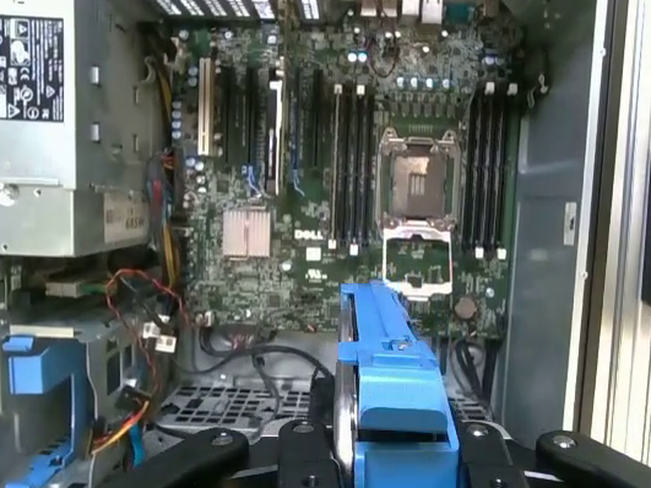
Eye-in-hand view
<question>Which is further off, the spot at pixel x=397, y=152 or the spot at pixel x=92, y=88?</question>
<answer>the spot at pixel x=397, y=152</answer>
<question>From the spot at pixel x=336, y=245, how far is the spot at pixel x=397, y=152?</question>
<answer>about 0.104 m</answer>
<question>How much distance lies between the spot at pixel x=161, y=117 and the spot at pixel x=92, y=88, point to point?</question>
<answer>about 0.118 m</answer>
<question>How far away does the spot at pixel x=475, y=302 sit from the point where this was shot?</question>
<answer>about 0.457 m</answer>
